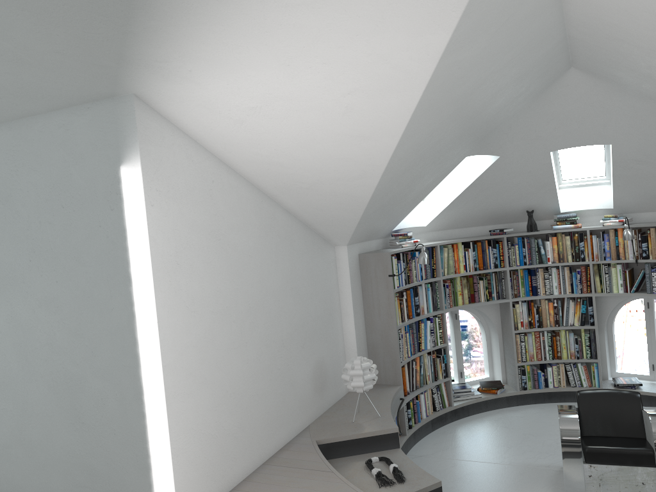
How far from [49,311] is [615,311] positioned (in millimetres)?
6234

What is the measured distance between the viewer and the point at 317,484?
3818 mm

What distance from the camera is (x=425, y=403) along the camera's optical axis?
6.24 meters

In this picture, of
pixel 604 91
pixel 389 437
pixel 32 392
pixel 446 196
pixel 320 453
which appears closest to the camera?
pixel 32 392

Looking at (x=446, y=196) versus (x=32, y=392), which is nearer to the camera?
(x=32, y=392)

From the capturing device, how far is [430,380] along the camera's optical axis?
6365 mm

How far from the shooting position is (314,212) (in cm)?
486

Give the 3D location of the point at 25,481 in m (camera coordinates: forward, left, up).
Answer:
(3.93, 2.09, -1.75)

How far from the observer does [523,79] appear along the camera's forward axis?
4207 mm

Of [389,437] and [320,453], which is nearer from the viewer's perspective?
[320,453]

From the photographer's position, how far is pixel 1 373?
396 centimetres

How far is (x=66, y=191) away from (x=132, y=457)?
1.70 metres

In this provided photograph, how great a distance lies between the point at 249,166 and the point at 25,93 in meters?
1.47

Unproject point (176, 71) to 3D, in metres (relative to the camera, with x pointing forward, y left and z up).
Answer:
(3.07, 0.82, 0.85)

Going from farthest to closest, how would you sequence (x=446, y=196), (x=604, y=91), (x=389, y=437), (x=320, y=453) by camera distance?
(x=446, y=196), (x=604, y=91), (x=389, y=437), (x=320, y=453)

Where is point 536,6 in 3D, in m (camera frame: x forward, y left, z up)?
(3.00, -1.10, 1.18)

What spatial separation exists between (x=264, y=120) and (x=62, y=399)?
7.38ft

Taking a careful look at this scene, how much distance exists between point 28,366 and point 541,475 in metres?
4.29

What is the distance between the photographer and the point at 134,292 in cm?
340

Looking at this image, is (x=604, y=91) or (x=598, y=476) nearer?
(x=598, y=476)

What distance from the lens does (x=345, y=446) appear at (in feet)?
15.1

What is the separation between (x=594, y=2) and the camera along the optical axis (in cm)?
297

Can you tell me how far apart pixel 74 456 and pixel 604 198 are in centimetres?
601
